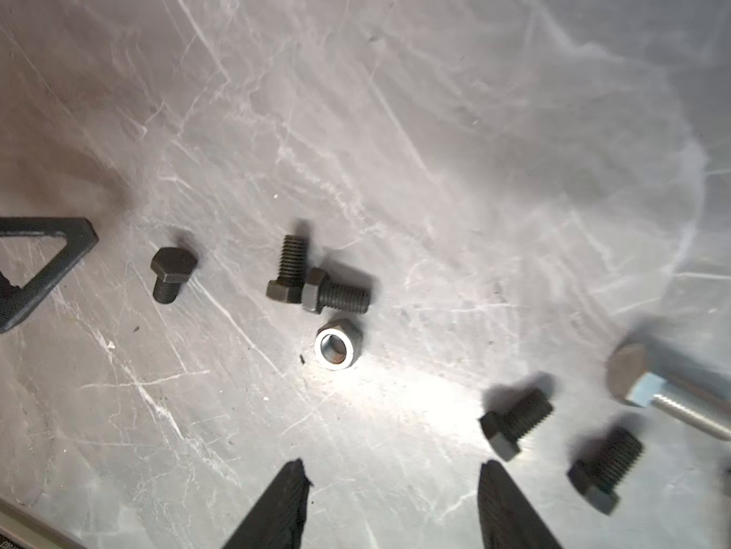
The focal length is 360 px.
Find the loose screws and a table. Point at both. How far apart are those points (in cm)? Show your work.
Loose screws: pixel (514, 424), depth ≈ 17.5 cm
Table: pixel (445, 128), depth ≈ 17.3 cm
Offset in the image plane ≈ 13.8 cm
Depth offset = 17.5 - 17.3 = 0.2 cm
Distance = sqrt(offset in the image plane^2 + depth offset^2) = sqrt(13.8^2 + 0.2^2) = 13.8 cm
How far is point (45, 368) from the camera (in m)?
0.30
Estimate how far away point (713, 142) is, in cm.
14.4
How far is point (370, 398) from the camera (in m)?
0.21
